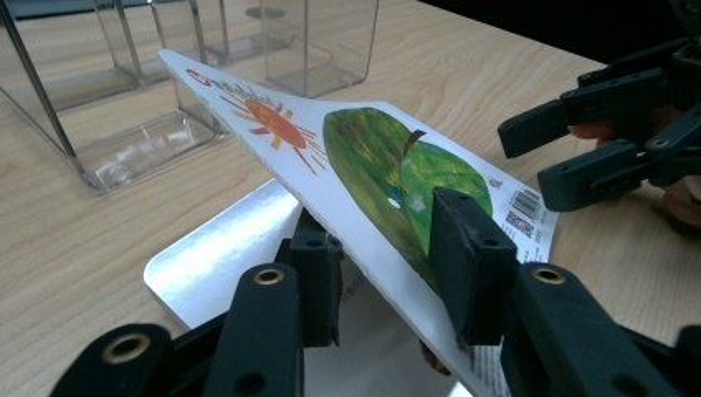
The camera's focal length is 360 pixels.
Query: Estimate how far from the lens the surface at (681, 85) is.
1: 187 mm 2: 117 mm
Result: 1
Query: Is the gap between the camera and the surface at (35, 88) smaller than 97 mm?
1: Yes 2: No
Result: 2
Query: Quick one: depth of the surface at (184, 341)?
1: 28 mm 2: 62 mm 3: 13 mm 4: 135 mm
Result: 2
Query: What's the front-to-back distance from the surface at (76, 113) to the surface at (420, 73), relative to the camera?
1: 506 mm 2: 237 mm 3: 111 mm 4: 52 mm
Result: 3
Query: How far does the surface at (171, 116) lie from the point of view of this shot?
1: 367 mm 2: 255 mm 3: 176 mm
Result: 2
Query: In this picture, how far from the camera is the surface at (181, 320)?
1: 85 mm 2: 48 mm 3: 27 mm 4: 150 mm
Result: 4
Query: Not the pixel distance, the real one: how far is the surface at (76, 113) from the surface at (35, 88)?
1: 119 mm 2: 184 mm
Result: 1
